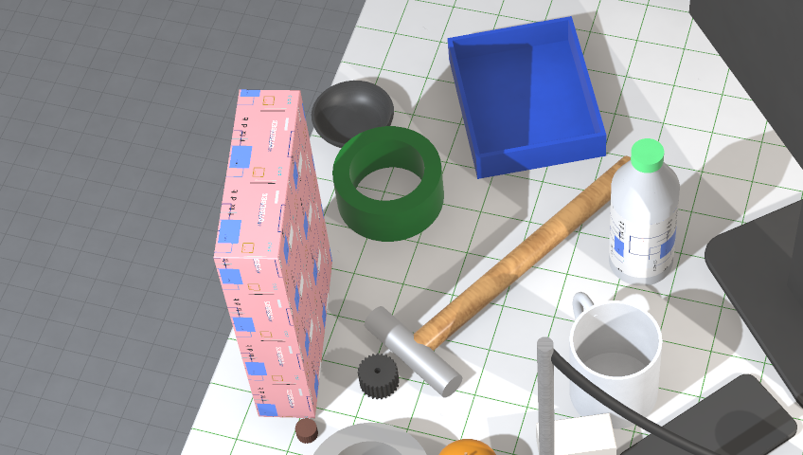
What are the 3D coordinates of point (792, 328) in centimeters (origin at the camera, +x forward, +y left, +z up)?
(177.0, -37.3, -9.6)

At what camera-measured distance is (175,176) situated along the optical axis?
291.5cm

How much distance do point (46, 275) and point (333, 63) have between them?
58.3 cm

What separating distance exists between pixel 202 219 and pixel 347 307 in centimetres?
106.8

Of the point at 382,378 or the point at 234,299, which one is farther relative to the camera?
the point at 382,378

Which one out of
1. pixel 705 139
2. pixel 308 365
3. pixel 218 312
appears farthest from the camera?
pixel 218 312

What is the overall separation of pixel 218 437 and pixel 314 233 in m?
0.216

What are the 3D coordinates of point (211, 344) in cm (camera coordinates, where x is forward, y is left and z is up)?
(273.5, 28.0, -17.3)

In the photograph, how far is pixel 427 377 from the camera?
1.758m

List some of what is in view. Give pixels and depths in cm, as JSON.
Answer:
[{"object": "gear", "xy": [378, 376], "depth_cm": 175.9}, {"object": "box", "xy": [275, 252], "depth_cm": 154.0}]

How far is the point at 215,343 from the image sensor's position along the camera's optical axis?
2736mm

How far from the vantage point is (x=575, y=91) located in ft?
6.430

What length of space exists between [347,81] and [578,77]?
245 mm

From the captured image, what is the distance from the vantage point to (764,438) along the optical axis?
1.709m

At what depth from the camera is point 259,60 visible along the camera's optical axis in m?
3.037

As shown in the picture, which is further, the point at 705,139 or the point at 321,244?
the point at 705,139

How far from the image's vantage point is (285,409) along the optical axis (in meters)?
1.754

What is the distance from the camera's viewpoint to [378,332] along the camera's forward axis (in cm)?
179.0
